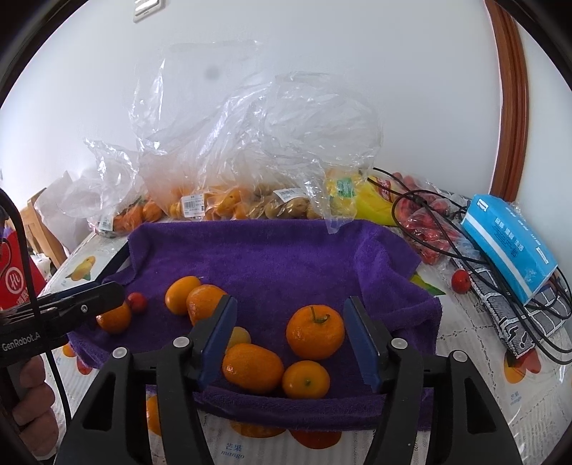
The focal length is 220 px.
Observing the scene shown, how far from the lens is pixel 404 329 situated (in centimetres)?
13.6

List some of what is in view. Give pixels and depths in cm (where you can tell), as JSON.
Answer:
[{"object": "stemmed orange", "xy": [315, 331], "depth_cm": 14.3}, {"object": "purple towel", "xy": [286, 257], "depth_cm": 26.2}, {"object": "blue box", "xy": [508, 239]}, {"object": "red tomato", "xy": [461, 281], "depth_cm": 19.1}]

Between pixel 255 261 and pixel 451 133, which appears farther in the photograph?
pixel 451 133

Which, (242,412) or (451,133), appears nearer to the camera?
(242,412)

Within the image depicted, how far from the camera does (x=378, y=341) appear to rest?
0.073m

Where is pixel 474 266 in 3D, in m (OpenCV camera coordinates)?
(0.227, 0.028, 0.199)

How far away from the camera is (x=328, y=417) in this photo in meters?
0.100

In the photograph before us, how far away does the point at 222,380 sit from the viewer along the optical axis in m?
0.141

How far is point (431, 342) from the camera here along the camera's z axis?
0.452 ft

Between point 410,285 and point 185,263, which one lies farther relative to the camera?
point 185,263

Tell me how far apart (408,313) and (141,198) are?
45.9 cm

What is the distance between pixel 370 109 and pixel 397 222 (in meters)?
0.152

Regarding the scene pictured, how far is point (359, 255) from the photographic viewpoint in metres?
0.229

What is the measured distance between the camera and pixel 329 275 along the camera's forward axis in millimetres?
234

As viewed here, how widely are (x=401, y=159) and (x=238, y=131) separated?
320 millimetres

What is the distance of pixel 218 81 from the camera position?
0.784 feet

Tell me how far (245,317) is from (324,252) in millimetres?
121

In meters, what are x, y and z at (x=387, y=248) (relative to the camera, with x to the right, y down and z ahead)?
(0.102, 0.006, 0.216)
